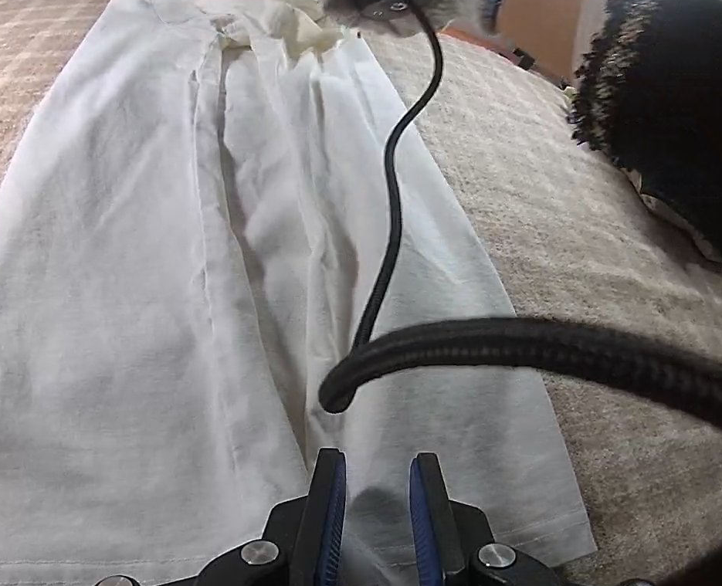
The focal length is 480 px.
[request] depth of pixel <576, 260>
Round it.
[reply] approximately 27 cm
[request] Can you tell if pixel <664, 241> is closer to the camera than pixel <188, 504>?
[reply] no
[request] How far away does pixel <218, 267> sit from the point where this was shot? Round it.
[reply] approximately 17 cm
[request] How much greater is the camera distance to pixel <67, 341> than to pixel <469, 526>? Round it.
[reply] approximately 4 cm
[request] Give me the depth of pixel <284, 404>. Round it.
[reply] approximately 14 cm
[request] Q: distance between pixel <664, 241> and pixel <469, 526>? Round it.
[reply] approximately 38 cm
